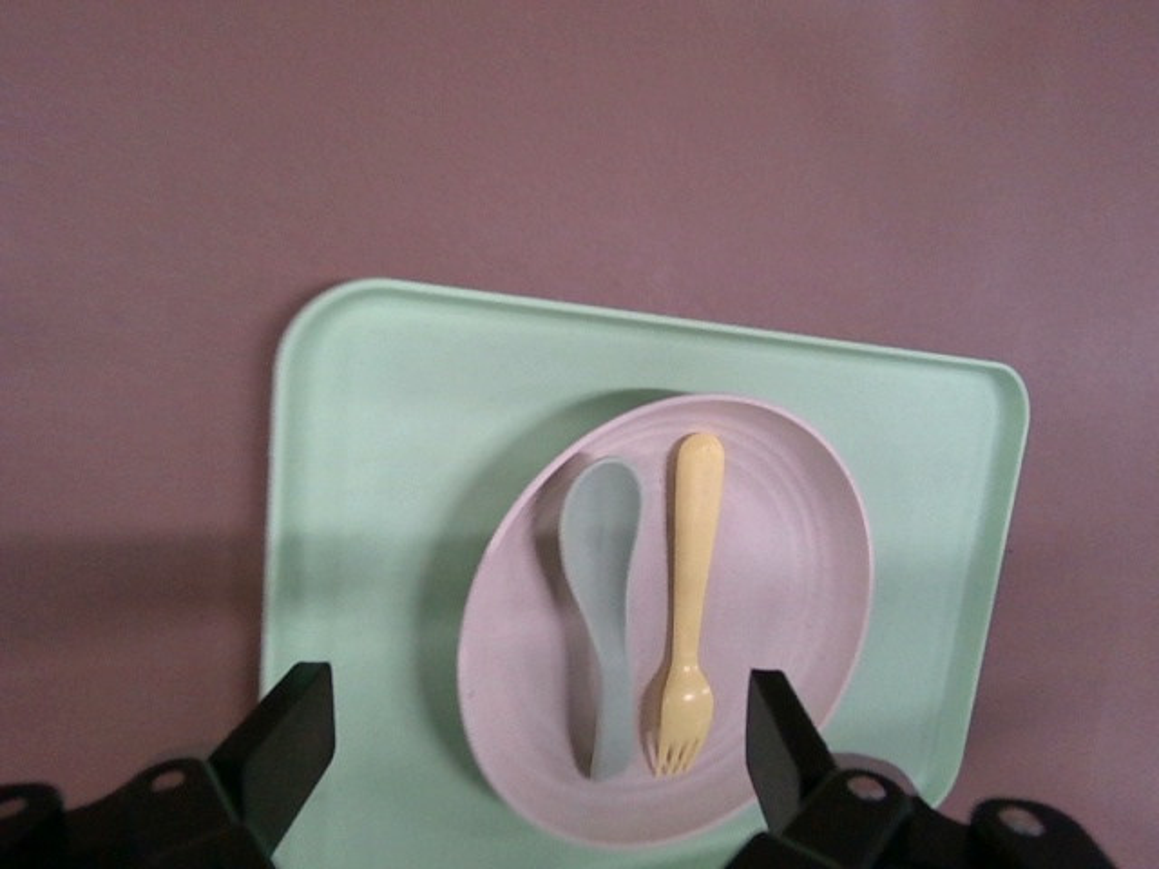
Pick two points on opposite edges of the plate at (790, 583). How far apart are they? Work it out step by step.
True span ≈ 18.9 cm
Edges: (500, 794), (826, 442)
Span in pixels = √((826 - 500)² + (794 - 442)²) = 480 px
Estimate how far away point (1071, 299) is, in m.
0.391
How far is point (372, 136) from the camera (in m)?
0.230
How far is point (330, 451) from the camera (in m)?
0.238
